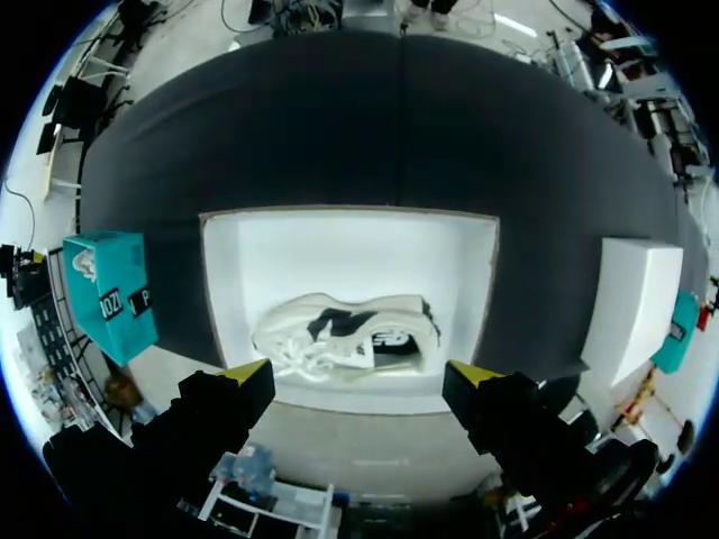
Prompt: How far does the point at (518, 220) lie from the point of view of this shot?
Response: Looks like 324 millimeters.

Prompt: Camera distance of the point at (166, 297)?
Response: It's 414 millimeters away.

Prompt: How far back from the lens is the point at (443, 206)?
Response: About 331 millimeters from the camera.

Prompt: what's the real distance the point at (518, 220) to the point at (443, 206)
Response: Best guess: 138 millimeters.

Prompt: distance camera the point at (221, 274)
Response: I'd say 318 millimeters.

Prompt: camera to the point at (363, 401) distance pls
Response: 313 millimeters from the camera.

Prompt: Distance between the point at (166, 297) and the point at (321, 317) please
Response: Around 403 millimeters, point to point.

